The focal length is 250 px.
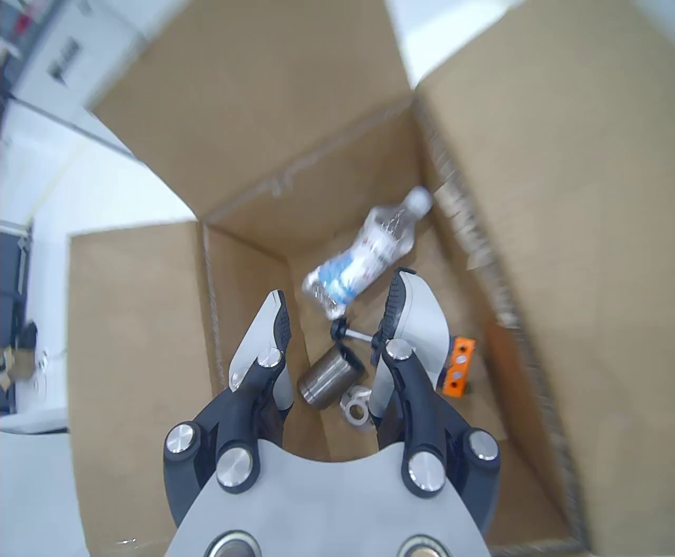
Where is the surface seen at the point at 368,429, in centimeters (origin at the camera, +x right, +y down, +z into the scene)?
(4.1, 18.2, 31.8)

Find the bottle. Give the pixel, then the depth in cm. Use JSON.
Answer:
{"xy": [365, 253], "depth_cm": 27.7}

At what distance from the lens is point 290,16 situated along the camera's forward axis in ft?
0.472

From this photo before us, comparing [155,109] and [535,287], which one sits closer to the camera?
[535,287]

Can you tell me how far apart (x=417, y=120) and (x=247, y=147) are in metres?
0.136

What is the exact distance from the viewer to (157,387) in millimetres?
208

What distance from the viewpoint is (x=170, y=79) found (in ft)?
0.552

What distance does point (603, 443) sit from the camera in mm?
113

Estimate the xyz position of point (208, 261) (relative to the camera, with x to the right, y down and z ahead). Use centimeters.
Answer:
(-12.5, -1.8, 25.1)

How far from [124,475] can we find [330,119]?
0.314m

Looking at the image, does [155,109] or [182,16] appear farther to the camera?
[155,109]

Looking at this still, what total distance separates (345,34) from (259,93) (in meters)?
0.069

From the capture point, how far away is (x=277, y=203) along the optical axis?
25.8cm

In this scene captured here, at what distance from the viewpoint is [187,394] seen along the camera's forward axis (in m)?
0.211

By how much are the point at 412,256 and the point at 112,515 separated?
362mm

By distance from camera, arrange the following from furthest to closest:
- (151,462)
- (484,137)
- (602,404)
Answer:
(151,462) > (484,137) > (602,404)

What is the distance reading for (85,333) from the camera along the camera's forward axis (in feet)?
0.687

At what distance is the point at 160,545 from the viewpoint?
179 millimetres
